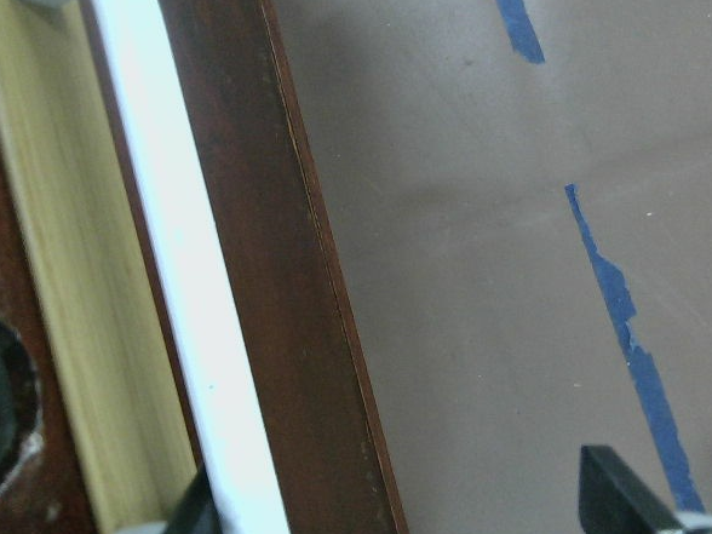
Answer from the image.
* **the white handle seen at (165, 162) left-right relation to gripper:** left
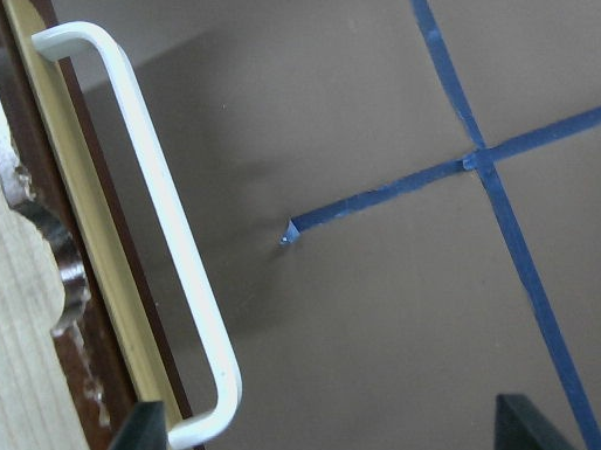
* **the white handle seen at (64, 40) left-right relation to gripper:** left
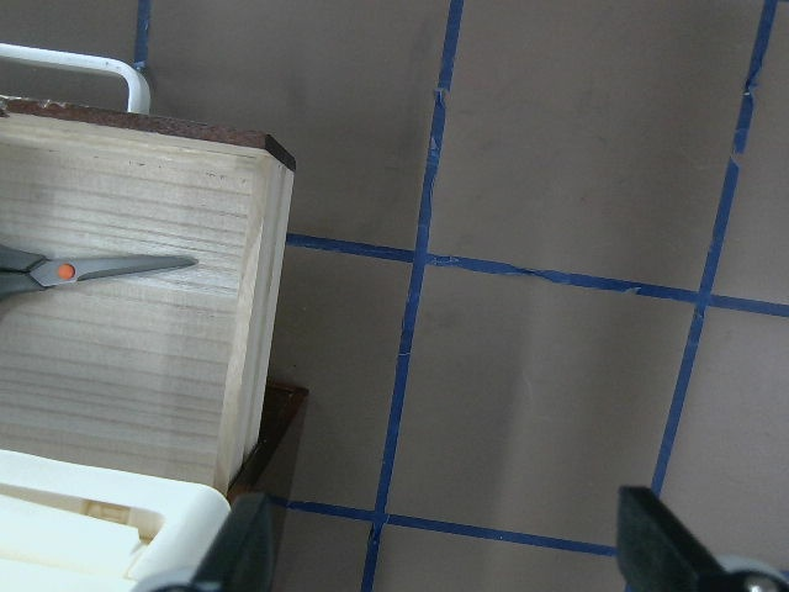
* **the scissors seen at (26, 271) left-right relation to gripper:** left
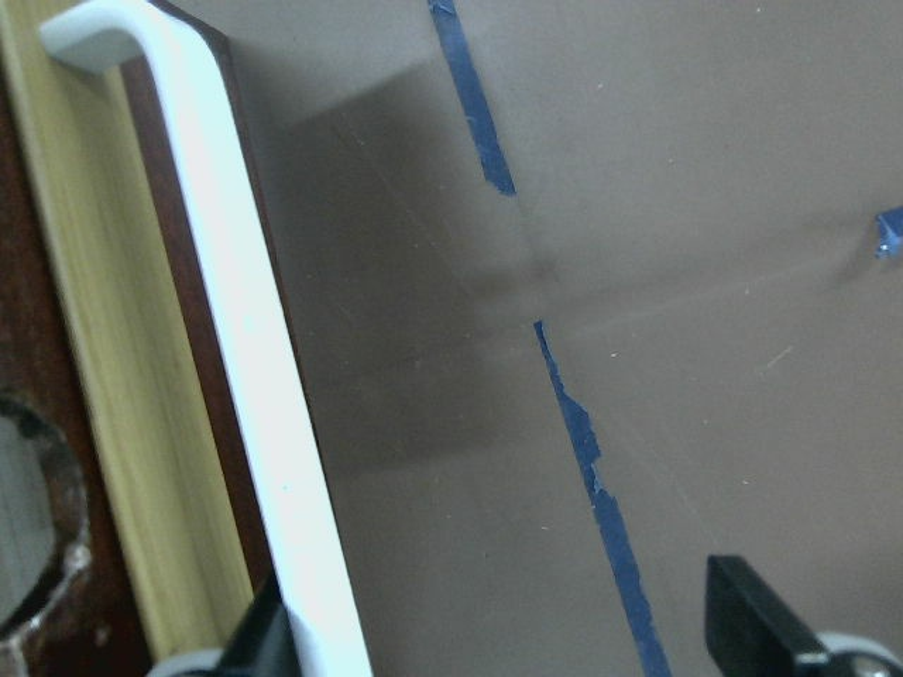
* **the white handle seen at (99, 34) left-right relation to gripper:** left
